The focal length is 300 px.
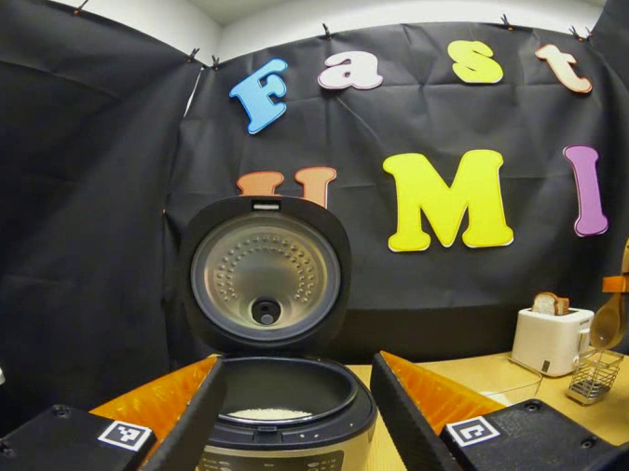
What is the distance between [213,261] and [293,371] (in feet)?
0.629

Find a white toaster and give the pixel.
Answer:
[551, 340]

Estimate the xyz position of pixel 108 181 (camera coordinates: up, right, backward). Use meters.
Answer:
(0.197, -0.645, -0.753)

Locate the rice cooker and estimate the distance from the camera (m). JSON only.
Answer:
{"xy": [285, 433], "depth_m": 0.179}

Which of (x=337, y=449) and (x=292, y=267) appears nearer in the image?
(x=337, y=449)

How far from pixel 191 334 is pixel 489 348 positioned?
898 mm

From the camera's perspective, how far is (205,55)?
3.609ft

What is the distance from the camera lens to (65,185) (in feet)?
2.047

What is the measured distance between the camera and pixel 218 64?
1.101 m

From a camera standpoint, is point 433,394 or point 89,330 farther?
point 89,330

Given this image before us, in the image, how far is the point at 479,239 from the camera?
2.181 feet

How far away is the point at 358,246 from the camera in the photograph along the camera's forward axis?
77.1 centimetres

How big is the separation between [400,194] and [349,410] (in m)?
0.641

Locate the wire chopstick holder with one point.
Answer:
(593, 376)

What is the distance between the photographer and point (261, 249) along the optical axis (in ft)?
1.157

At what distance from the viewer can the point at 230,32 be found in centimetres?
165.6

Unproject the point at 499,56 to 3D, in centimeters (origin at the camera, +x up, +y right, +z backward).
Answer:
(67.7, 62.7, -66.4)

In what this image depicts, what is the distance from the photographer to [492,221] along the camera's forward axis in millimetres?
655

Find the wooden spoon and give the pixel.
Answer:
(610, 318)

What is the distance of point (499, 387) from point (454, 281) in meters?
0.329

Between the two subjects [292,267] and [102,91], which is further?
[102,91]
